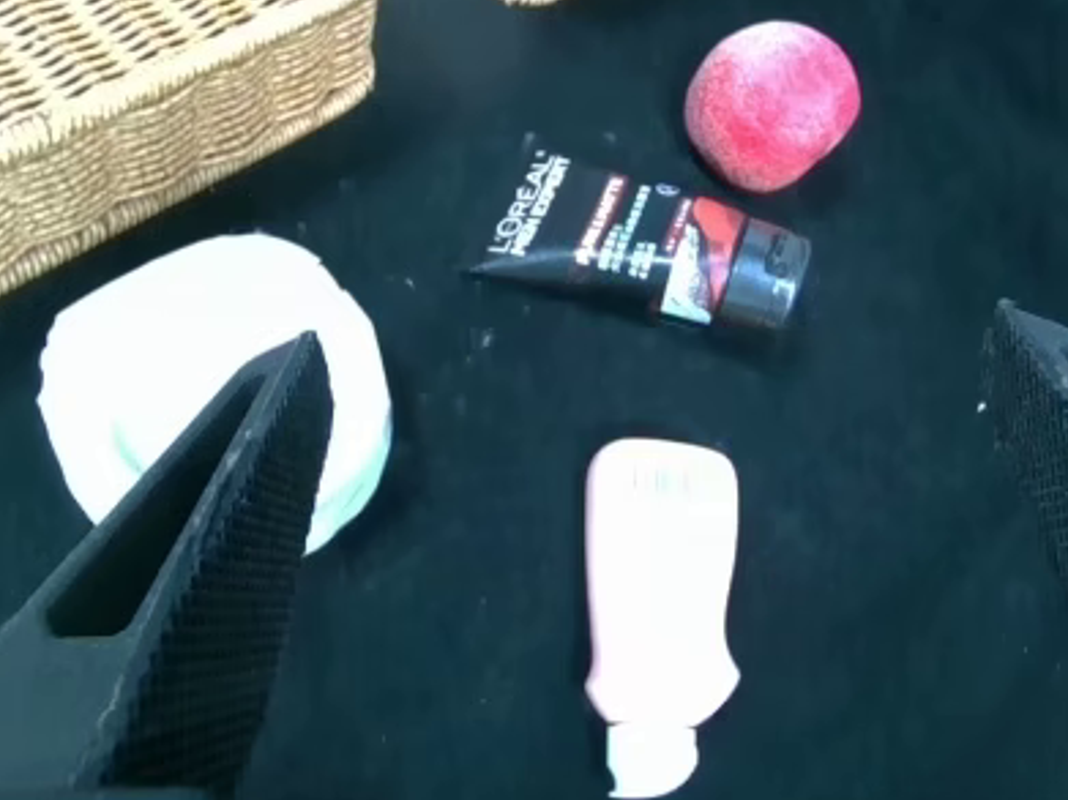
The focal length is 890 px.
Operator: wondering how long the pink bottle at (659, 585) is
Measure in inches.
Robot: 4.5 inches
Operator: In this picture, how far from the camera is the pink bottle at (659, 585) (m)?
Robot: 0.291 metres
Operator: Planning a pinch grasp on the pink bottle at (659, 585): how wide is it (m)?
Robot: 0.046 metres
